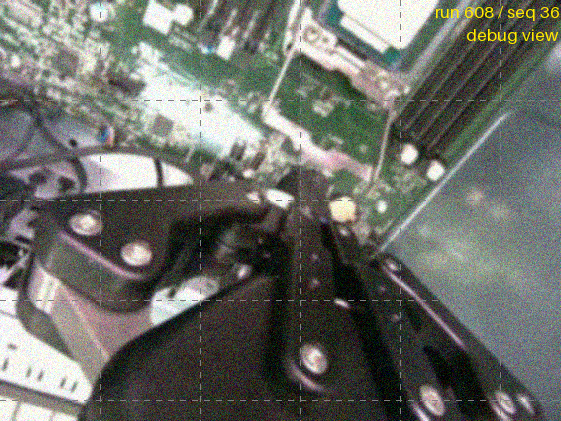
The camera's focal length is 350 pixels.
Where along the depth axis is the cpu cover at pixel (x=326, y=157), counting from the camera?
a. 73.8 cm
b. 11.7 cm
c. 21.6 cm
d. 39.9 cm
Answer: c
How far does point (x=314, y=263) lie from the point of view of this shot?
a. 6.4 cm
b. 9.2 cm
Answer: b
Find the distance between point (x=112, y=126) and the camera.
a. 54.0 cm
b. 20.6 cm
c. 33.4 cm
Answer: b
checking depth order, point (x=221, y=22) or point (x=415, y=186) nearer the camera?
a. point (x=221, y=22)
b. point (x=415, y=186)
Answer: a
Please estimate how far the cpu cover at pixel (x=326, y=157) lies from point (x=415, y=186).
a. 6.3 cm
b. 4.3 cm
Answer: a
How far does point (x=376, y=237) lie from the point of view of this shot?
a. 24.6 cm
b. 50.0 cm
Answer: a
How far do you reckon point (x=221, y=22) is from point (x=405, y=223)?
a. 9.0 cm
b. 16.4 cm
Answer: b
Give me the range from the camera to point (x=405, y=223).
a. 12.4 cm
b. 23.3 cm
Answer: b
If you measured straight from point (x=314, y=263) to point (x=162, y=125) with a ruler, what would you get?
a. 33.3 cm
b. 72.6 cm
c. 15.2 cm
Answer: c
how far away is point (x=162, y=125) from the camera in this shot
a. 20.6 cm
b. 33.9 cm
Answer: a
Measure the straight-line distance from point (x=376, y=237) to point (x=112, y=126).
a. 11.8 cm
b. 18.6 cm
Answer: b
